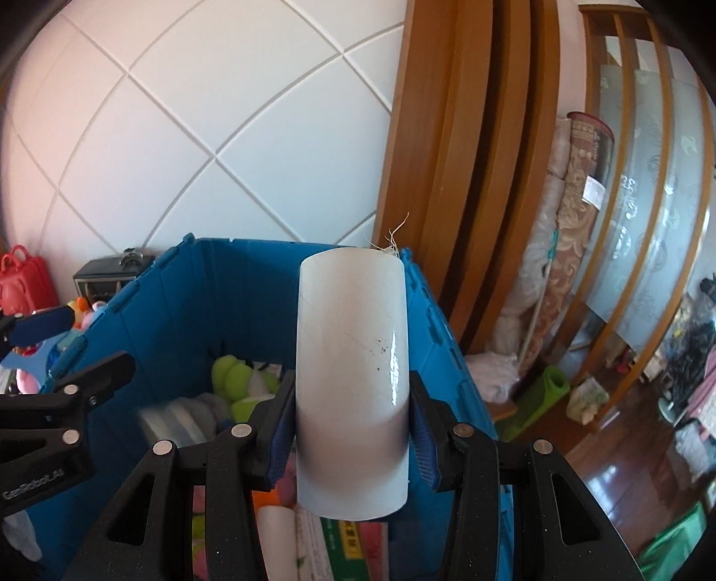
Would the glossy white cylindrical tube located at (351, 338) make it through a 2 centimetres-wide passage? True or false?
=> False.
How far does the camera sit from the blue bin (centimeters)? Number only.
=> 48
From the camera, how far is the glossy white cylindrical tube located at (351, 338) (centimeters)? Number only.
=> 9
